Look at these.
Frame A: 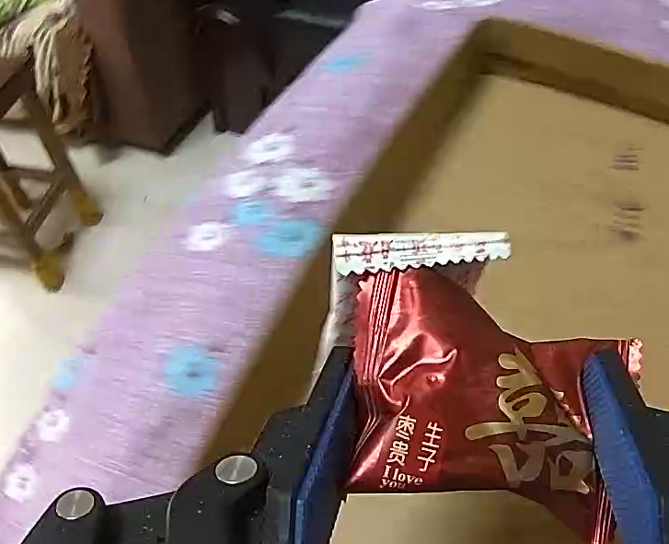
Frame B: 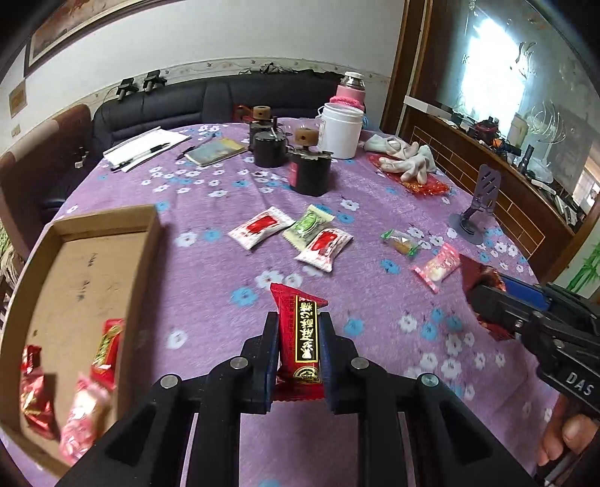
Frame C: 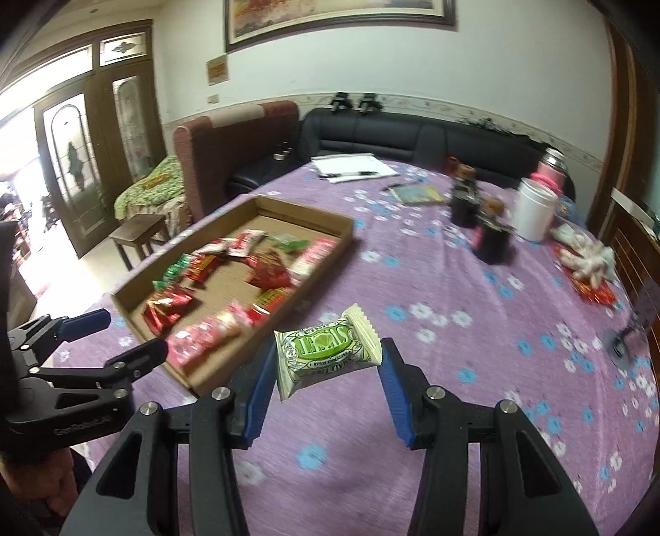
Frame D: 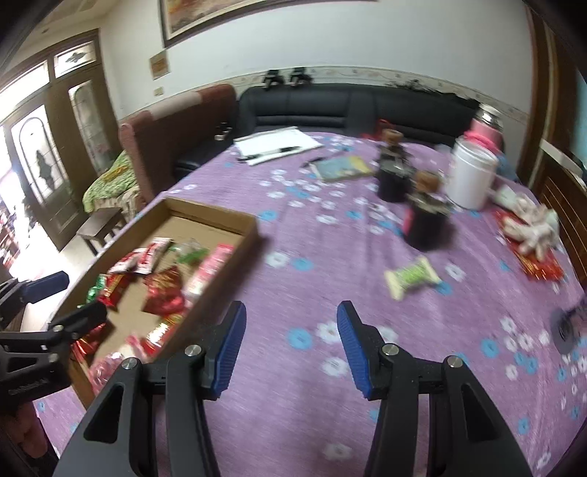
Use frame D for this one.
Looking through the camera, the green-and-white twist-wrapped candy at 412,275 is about two hundred ten millimetres away.
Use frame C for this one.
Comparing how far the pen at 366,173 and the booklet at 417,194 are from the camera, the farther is the pen.
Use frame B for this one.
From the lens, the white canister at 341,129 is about three hundred eighty-five millimetres away.
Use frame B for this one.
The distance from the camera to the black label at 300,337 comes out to one hundred five millimetres.
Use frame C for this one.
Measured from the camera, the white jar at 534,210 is three hundred forty-five millimetres away.
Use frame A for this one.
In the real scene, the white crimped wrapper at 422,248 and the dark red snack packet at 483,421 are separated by thirty-nine millimetres, point to point.
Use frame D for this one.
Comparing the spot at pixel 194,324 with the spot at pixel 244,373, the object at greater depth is the spot at pixel 194,324.
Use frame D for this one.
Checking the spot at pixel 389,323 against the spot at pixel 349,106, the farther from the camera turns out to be the spot at pixel 349,106.
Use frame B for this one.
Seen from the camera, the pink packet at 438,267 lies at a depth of two hundred thirty-four millimetres.
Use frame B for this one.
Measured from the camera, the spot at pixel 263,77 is one thousand eighty-six millimetres away.
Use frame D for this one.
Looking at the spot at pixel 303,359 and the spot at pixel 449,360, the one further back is the spot at pixel 303,359.
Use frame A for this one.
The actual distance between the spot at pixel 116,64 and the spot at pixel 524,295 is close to one thousand two hundred seventy-five millimetres.
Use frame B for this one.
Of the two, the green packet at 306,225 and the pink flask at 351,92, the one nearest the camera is the green packet.
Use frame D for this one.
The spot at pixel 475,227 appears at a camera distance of two hundred seventy-four millimetres.
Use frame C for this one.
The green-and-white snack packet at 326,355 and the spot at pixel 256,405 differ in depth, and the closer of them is the spot at pixel 256,405.
